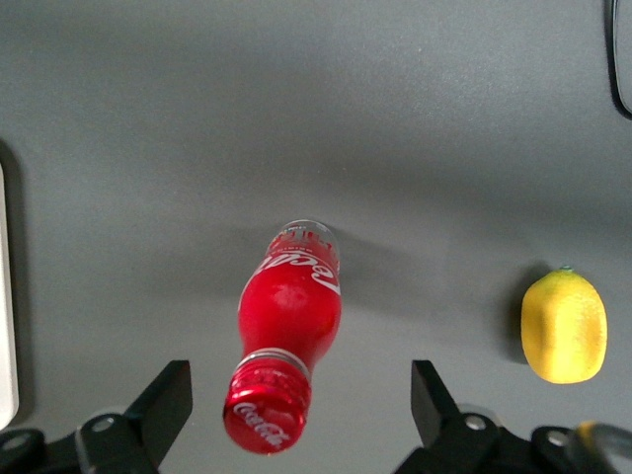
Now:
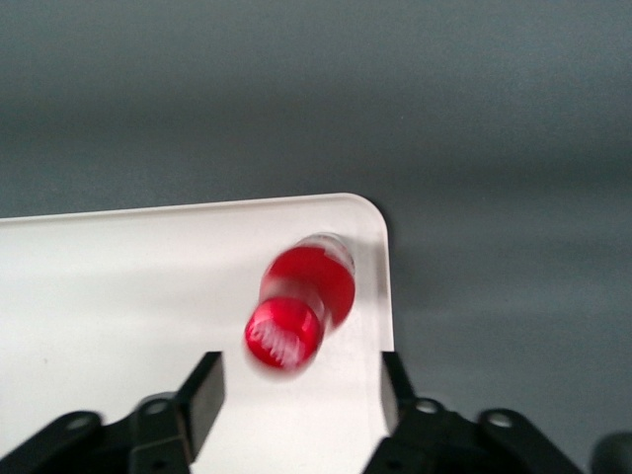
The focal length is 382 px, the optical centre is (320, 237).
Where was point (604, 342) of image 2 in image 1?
[217, 325]
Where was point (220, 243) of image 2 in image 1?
out of view
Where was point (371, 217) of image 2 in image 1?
out of view
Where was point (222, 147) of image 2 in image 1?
out of view
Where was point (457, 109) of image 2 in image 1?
[92, 53]
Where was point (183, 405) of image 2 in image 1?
on the gripper
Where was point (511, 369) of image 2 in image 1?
[128, 333]
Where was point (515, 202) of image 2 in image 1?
[145, 172]
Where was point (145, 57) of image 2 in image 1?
out of view
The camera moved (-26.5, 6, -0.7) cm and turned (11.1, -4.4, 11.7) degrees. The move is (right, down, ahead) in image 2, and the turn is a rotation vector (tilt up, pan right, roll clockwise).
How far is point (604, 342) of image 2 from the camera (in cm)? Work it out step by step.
Same point in image 1: (217, 325)
Lens distortion: small
Corrected for the turn = (217, 325) rotated by (-11.1, 4.4, -11.7) degrees = (270, 423)
Shift in x = 270 - 604 = -334 px
Pixels from centre = 270 - 320 = -50 px
Depth = (focal length * move right - pixels from centre * move ahead) / shift = (382 * (-26.5) - (-50) * (-0.7)) / (-334) = (-10123 - 35) / (-334) = -10158 / (-334) = 30.4 cm
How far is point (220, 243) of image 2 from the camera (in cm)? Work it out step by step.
Same point in image 1: out of view, so can't triangulate
Depth by eye ~ 31.7 cm
